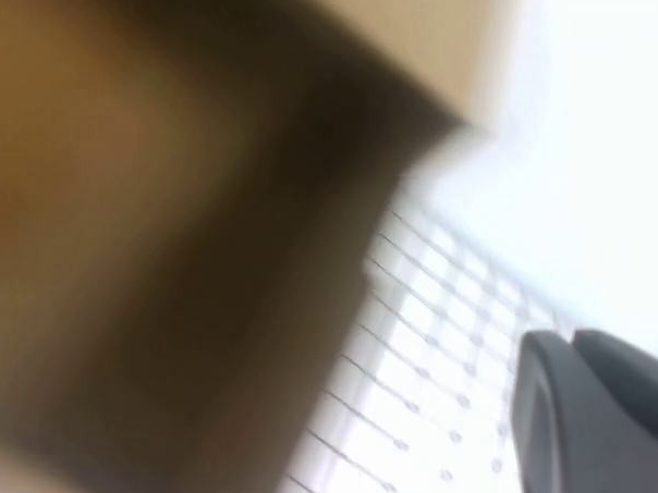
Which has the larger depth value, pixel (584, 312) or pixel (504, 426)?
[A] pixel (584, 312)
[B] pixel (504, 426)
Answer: A
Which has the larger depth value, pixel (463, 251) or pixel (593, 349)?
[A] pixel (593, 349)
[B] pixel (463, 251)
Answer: B
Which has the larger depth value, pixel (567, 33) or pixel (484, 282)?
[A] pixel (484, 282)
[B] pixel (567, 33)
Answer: A
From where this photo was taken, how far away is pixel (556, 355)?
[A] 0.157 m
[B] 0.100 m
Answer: B
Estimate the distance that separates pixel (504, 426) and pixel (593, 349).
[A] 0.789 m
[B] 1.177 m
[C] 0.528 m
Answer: C
